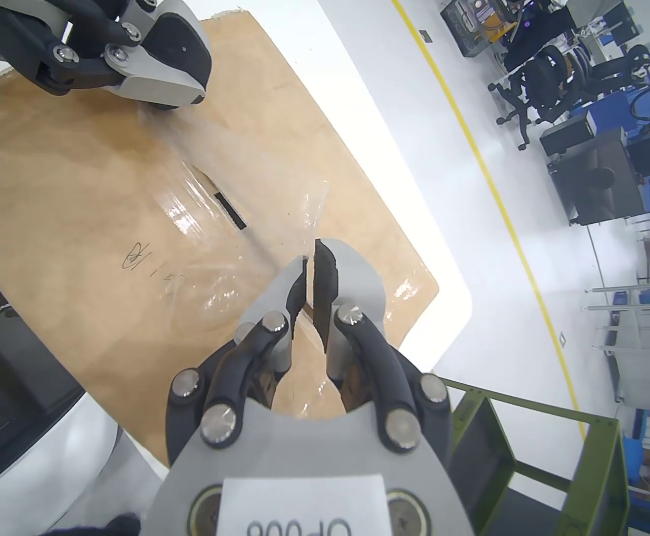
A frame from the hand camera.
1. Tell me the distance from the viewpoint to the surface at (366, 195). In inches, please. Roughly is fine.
Somewhere near 9 inches.
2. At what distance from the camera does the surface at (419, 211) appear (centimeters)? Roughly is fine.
Somewhere near 49 centimeters.
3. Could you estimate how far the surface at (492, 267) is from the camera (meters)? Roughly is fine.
The depth is 1.66 meters.
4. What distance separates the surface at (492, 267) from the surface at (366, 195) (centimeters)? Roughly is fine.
Straight line: 190 centimeters.
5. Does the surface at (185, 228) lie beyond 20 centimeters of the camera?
no
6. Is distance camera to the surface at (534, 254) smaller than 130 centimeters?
no
